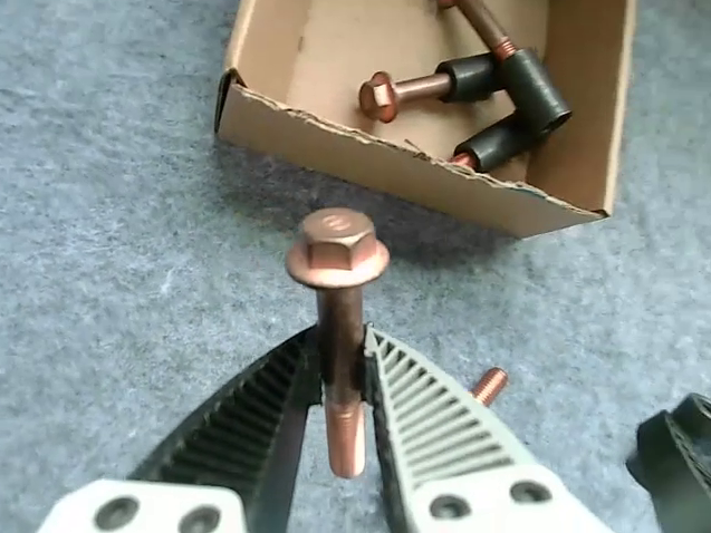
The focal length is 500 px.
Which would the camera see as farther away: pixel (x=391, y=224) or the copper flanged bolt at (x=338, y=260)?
My answer is pixel (x=391, y=224).
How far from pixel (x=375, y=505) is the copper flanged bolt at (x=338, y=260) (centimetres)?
Straight line: 14.5 centimetres.
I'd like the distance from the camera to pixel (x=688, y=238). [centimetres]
It's about 28.3 centimetres away.
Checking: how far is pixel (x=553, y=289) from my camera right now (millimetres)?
About 246 millimetres.
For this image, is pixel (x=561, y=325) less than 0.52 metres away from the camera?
Yes.
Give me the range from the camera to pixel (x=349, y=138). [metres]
About 0.167 metres from the camera.
